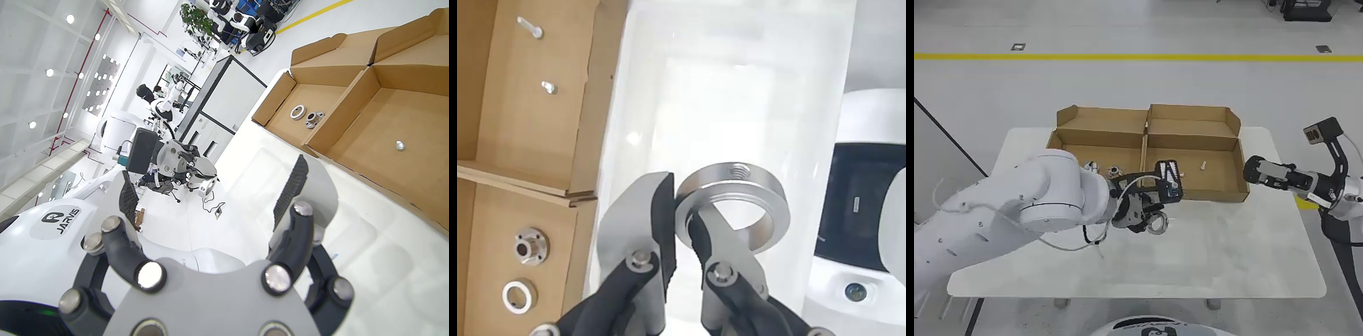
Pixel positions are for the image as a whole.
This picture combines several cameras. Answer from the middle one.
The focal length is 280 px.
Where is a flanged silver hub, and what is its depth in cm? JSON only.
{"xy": [532, 247], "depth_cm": 38.5}
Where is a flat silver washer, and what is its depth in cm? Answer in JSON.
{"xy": [520, 295], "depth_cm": 41.6}
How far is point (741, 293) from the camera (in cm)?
8.3
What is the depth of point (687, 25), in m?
0.344
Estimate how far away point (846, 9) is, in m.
0.307
